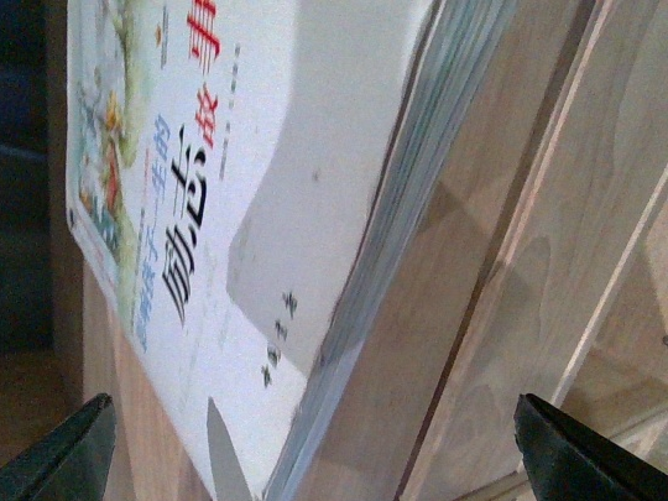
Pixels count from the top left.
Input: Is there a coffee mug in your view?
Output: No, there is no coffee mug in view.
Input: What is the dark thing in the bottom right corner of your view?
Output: It is one of the gripper's black fingers.
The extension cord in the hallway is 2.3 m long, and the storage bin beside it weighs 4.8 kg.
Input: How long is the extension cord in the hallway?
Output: The extension cord in the hallway is 2.3 m long.
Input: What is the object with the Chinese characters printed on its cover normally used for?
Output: It is normally used for reading.
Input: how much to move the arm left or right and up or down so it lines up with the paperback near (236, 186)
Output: 16 mm to the left, 36 mm up
